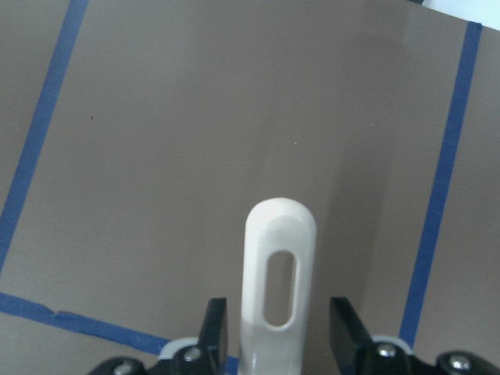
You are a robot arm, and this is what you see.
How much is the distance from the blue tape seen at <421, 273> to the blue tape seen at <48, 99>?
239 millimeters
